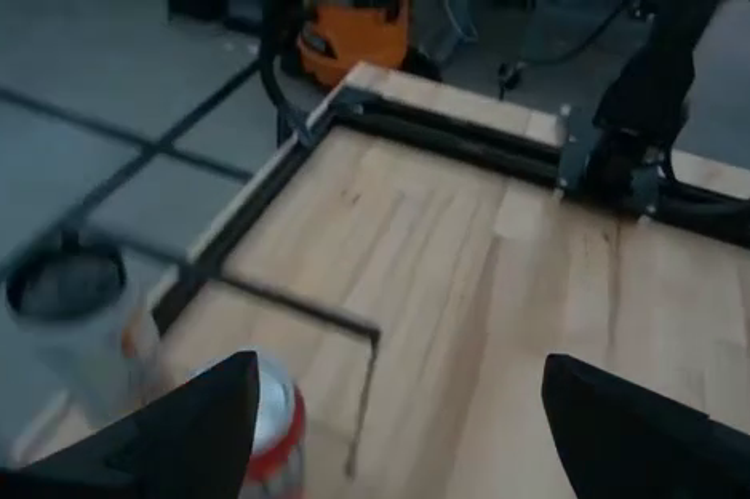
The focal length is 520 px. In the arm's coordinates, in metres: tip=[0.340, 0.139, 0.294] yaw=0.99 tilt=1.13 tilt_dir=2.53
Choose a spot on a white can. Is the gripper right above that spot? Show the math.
White can: at (79, 311)
Going straight down, the gripper lands: below the image
Gap right in the image ≈ -0.137 m
Gap up in the image ≈ 0.096 m
Image right, in the arm's axes = (cos(yaw), sin(yaw)) = (cos(0.99), sin(0.99)) = (0.549, 0.836)
Image up, in the arm's axes = (-sin(yaw), cos(yaw)) = (-0.836, 0.549)
Move = gap right × image right + gap up × image up = -0.137 × (0.549, 0.836) + 0.096 × (-0.836, 0.549) = (-0.155, -0.062) m
Target = tip + move = (0.340, 0.139) + (-0.155, -0.062) = (0.185, 0.077) m
Length of the move = √((-0.155)² + (-0.062)²) = 0.167 m
Lined up (within 0.02 m)? 0.167 ≥ 0.02, so no
